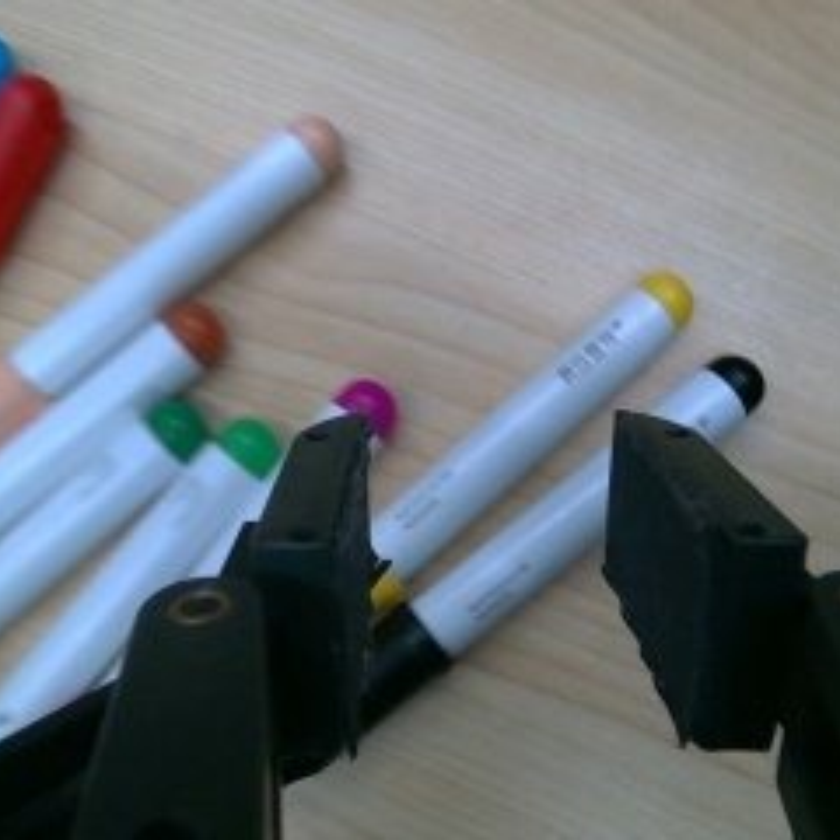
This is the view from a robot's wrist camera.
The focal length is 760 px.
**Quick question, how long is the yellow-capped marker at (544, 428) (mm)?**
91 millimeters

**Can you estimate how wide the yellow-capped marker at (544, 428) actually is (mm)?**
14 millimeters

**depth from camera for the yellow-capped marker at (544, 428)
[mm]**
167 millimeters

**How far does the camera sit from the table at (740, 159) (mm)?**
184 millimeters

